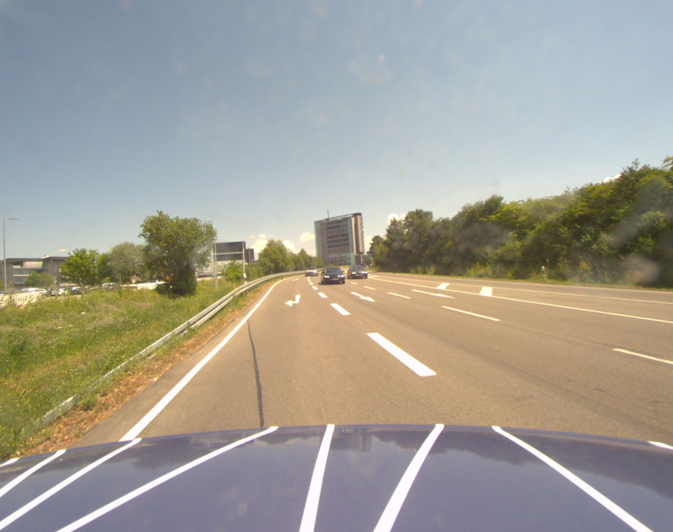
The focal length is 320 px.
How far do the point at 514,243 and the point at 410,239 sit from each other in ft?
77.9

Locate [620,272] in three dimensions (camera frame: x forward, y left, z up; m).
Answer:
(18.79, -16.30, -0.35)

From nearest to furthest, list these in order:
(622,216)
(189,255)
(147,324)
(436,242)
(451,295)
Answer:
(147,324) → (451,295) → (622,216) → (189,255) → (436,242)

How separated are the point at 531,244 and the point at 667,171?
8.74 meters

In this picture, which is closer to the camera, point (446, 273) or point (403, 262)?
point (446, 273)

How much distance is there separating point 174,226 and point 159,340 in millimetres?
23589

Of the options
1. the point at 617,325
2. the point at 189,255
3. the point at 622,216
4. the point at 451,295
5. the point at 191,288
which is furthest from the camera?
the point at 191,288

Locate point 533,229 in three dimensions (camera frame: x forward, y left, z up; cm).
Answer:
(2837, -1710, 315)

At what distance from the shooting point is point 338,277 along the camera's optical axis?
27.7m

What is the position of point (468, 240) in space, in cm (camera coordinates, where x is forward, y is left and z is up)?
(3630, -1469, 288)

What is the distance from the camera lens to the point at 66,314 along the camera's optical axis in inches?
646

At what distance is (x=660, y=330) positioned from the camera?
289 inches

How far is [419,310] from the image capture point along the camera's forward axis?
1140 centimetres

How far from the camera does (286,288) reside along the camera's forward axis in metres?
24.3

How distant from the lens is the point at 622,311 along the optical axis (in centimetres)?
991

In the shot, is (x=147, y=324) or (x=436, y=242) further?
(x=436, y=242)

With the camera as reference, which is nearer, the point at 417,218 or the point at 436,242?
the point at 436,242

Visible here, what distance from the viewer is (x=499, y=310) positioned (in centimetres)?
1059

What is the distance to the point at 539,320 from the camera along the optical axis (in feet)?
29.3

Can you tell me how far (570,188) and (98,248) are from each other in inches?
3047

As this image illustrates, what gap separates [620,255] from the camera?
61.8 ft

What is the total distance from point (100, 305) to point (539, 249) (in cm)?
3068

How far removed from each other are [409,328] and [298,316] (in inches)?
159
